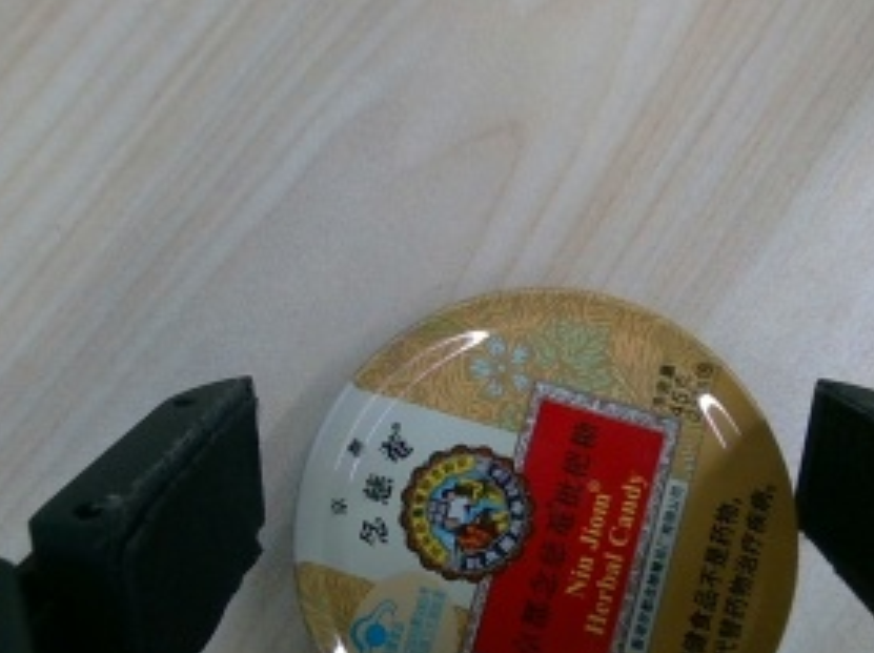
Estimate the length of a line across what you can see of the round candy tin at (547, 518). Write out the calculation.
Real size ~ 6.9 cm
Opposite edges: (298, 518), (793, 518)
Size in pixels = 793 - 298 = 495 px
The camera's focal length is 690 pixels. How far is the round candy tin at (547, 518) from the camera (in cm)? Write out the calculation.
Depth = focal length * real size / size in pixels = 690 * 6.9 / 495 = 9.6 cm
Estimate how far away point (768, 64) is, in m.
0.13
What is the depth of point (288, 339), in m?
0.12
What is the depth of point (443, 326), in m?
0.10
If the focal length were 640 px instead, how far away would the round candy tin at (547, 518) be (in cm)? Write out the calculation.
Depth = focal length * real size / size in pixels = 640 * 6.9 / 495 = 8.9 cm
